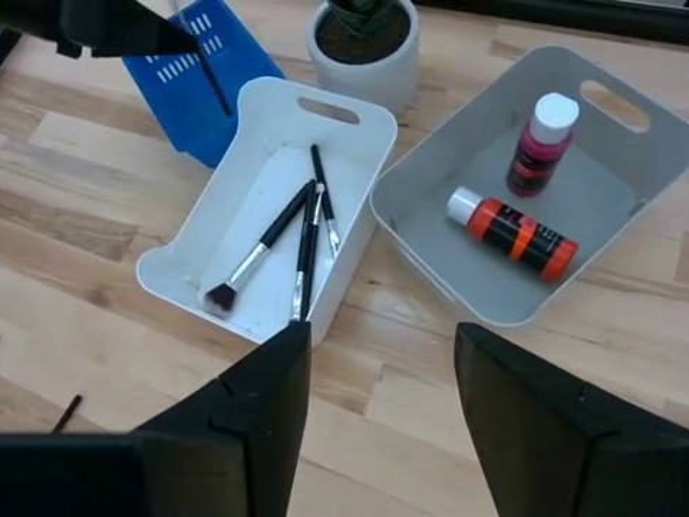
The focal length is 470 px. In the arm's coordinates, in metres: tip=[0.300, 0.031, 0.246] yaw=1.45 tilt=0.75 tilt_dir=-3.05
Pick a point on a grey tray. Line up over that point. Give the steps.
Grey tray: pixel (658, 106)
Where the gripper would land: (422, 411)
Gap right in the picture ≈ 0.172 m
Gap up in the picture ≈ 0.192 m
Picture right, in the arm's axes = (cos(yaw), sin(yaw)) = (cos(1.45), sin(1.45)) = (0.121, 0.993)
Picture up, in the arm's axes = (-sin(yaw), cos(yaw)) = (-0.993, 0.121)
Move = gap right · picture right + gap up · picture up = 0.172 · (0.121, 0.993) + 0.192 · (-0.993, 0.121) = (-0.170, 0.194) m
New position = tip + move = (0.300, 0.031) + (-0.170, 0.194) = (0.130, 0.225) m
Length of the move = √((-0.170)² + 0.194²) = 0.258 m
Lined up before the move (within 0.02 m)? 0.258 ≥ 0.02, so no
